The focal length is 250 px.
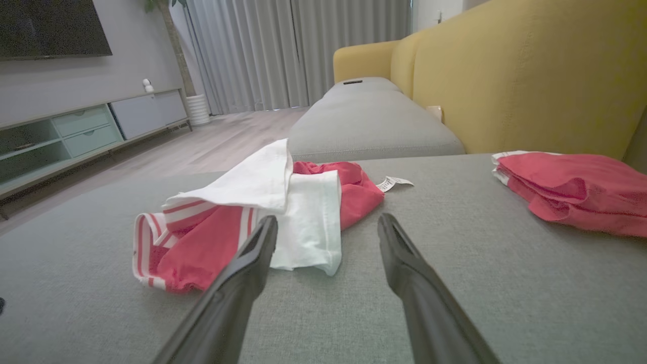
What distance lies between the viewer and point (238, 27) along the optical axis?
10.945 ft

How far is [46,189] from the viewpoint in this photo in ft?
5.668

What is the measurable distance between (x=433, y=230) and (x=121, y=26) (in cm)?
352.0

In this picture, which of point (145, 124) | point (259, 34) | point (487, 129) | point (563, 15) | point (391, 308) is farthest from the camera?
point (259, 34)

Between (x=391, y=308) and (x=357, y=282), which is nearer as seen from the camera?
(x=391, y=308)

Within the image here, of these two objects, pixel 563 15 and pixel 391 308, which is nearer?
pixel 391 308

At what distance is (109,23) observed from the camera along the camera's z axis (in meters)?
2.252

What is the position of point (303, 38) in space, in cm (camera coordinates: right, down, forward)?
(-27.9, -221.4, 333.8)

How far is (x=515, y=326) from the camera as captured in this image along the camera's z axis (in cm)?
17.0

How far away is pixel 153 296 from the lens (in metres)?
0.229

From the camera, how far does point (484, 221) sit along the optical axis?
263 mm

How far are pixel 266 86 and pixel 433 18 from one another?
7.994 feet

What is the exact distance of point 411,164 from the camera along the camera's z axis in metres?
0.423

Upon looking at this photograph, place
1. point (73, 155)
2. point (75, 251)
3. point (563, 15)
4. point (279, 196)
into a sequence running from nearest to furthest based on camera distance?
1. point (279, 196)
2. point (75, 251)
3. point (563, 15)
4. point (73, 155)

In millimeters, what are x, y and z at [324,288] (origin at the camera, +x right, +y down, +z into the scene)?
(0, 75, 212)

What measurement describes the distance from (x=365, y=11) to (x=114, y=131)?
311.2 cm

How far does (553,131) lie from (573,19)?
8.07 inches

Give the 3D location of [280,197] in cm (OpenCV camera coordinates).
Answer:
(-4.2, -0.4, 24.0)

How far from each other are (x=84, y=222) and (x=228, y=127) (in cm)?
284.2

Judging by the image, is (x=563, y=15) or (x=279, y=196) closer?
(x=279, y=196)

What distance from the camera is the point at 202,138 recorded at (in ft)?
8.369

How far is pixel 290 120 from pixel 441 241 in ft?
9.346

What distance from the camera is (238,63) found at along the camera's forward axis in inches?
140.64
